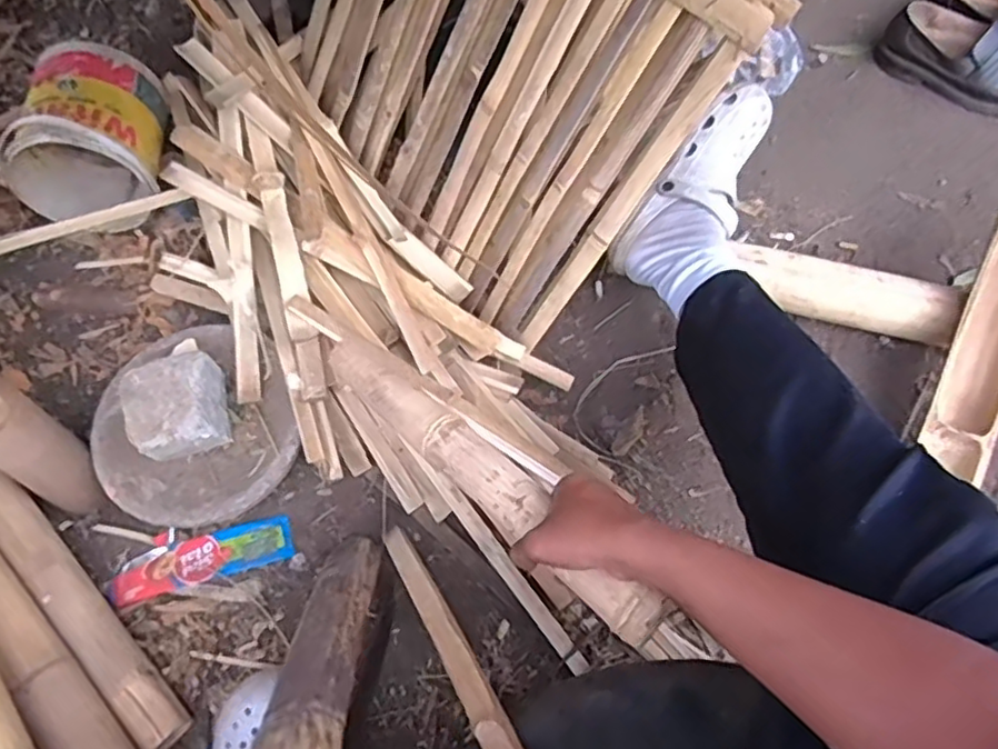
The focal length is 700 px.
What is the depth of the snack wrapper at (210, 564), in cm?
82.9
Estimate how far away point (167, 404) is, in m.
0.784
